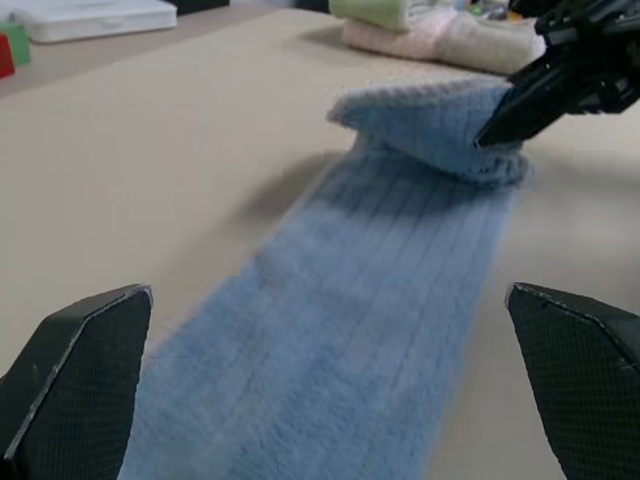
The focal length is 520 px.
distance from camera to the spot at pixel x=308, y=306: 22.8 cm.
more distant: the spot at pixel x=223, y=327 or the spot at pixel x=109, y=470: The spot at pixel x=223, y=327.
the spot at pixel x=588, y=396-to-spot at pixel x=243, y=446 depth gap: 8.7 cm.
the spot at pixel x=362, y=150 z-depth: 37.3 cm.
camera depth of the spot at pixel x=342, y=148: 39.7 cm.
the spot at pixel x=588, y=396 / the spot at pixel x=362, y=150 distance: 30.7 cm.
